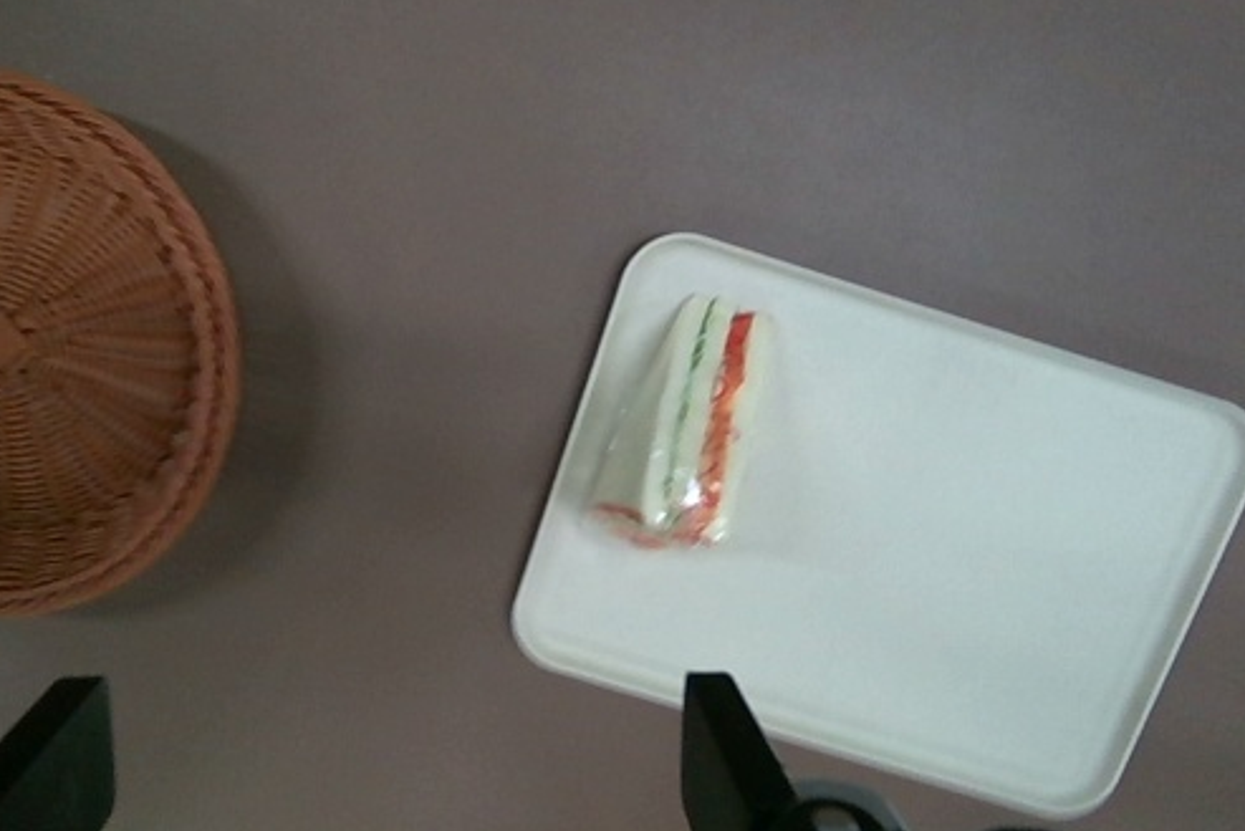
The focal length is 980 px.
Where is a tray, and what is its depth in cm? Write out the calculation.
Position in the image: (958, 577)
Edge pixels: (572, 436), (1186, 629)
Size in pixels = √((1186 - 572)² + (629 - 436)²) = 644 px
Actual size ≈ 38.1 cm
Depth = focal length × actual size / size in pixels = 980 × 38.1 / 644 = 58.0 cm
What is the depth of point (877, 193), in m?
0.54
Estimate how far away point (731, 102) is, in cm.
53.5
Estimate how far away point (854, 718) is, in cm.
58.7
